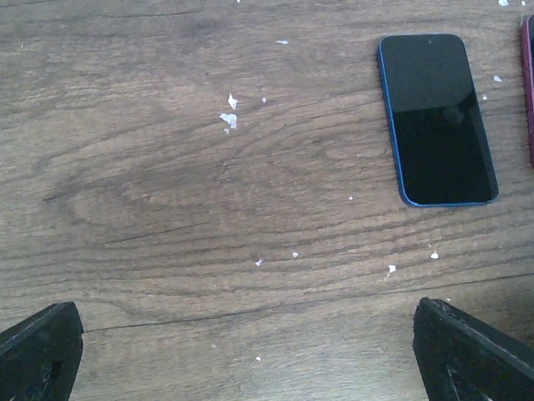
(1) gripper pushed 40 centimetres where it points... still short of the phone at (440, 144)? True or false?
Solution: False
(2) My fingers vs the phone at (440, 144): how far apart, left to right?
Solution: Right by 14.9 centimetres
